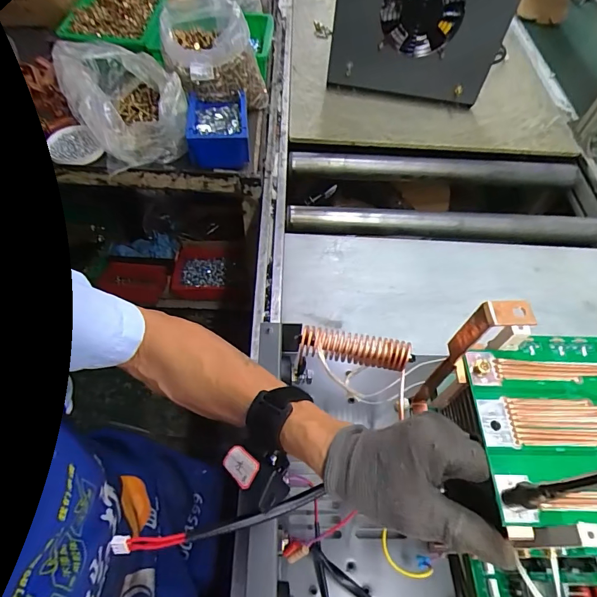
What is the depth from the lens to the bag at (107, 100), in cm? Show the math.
Edges: (61, 91), (185, 92)
Actual size parallel to the image plane ≈ 21.8 cm
Size in the image = sqrt((185 - 61)^2 + (92 - 91)^2) = 124 px
Focal length ≈ 410 px
Distance from the camera = focal length * actual size / size in the image = 410 * 21.8 / 124 = 72.1 cm
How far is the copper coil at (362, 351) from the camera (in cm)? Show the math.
Edges: (300, 339), (411, 358)
Actual size parallel to the image plane ≈ 12.0 cm
Size in the image = sqrt((411 - 300)^2 + (358 - 339)^2) = 113 px
Distance from the camera = focal length * actual size / size in the image = 410 * 12.0 / 113 = 43.5 cm
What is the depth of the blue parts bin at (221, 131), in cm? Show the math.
Edges: (239, 91), (238, 170)
Actual size parallel to the image plane ≈ 14.3 cm
Size in the image = sqrt((239 - 238)^2 + (170 - 91)^2) = 79 px
Distance from the camera = focal length * actual size / size in the image = 410 * 14.3 / 79 = 74.2 cm
